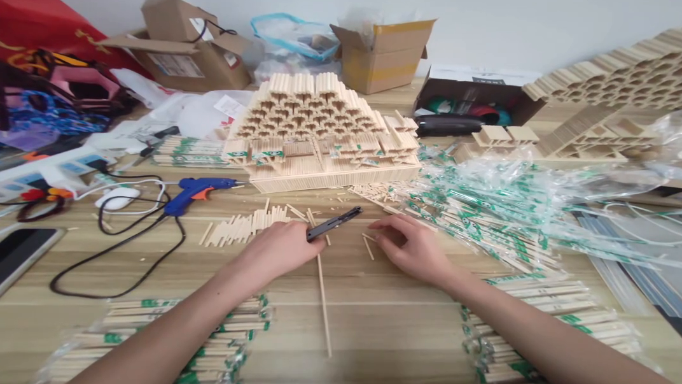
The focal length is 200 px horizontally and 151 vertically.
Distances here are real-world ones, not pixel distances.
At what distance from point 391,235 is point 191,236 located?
35.1 cm

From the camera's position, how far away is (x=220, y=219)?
0.398 metres

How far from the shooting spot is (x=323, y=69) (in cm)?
72.9

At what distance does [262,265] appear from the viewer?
247mm

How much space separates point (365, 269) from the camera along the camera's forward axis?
324mm

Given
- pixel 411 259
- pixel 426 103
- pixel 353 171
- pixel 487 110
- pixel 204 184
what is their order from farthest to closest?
pixel 426 103, pixel 487 110, pixel 204 184, pixel 353 171, pixel 411 259

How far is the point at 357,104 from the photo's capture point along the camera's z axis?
24.3 centimetres

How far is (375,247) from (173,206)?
37.8 centimetres

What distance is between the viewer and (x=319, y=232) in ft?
1.050

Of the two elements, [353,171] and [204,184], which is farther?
[204,184]

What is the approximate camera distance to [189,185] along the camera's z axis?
42.8cm

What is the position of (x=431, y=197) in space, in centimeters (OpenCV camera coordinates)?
(19.1, 1.4, 40.9)

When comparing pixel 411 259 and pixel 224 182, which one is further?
pixel 224 182

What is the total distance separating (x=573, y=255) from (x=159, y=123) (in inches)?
42.05

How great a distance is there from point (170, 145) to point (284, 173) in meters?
0.325

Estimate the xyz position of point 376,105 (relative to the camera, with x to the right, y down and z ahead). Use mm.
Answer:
(130, -410, 703)

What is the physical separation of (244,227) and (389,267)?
0.883 ft

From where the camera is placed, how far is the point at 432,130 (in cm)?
59.5

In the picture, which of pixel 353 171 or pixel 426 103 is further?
pixel 426 103

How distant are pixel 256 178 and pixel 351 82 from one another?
2.131ft

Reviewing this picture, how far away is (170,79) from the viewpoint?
0.717 metres

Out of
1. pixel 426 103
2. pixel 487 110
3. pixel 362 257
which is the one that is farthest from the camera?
pixel 426 103

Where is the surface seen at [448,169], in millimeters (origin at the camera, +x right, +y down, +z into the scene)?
(237, -65, 428)
